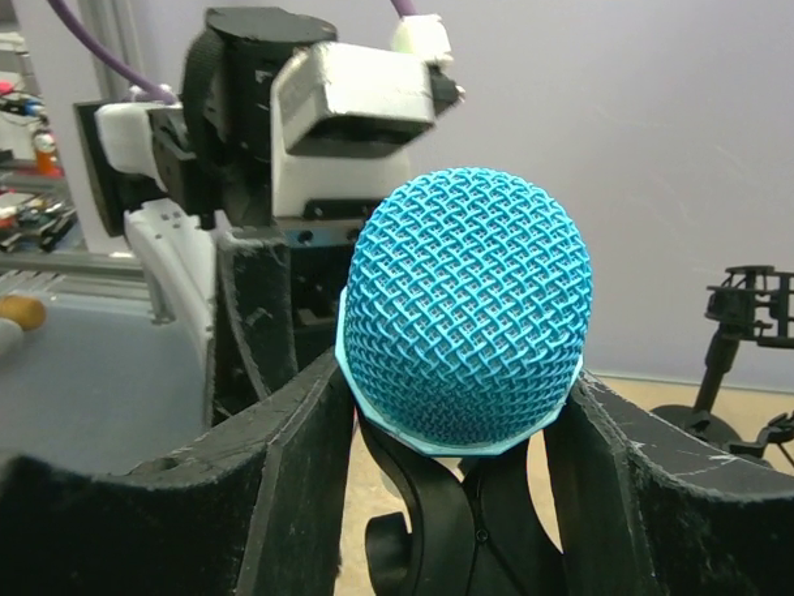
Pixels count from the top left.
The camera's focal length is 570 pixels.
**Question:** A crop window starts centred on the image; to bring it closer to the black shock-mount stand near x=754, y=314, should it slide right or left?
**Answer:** right

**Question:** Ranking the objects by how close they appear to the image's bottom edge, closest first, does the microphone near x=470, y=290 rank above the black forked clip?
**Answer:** no

